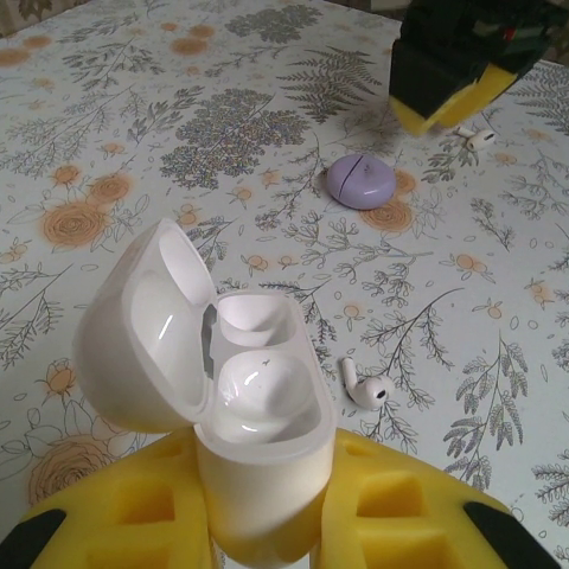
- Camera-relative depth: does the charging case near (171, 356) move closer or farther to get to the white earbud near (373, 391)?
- farther
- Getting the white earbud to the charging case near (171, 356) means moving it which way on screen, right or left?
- left
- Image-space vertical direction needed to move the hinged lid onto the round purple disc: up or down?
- up
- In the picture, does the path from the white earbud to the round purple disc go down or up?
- up
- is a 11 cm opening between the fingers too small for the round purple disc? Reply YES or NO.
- NO
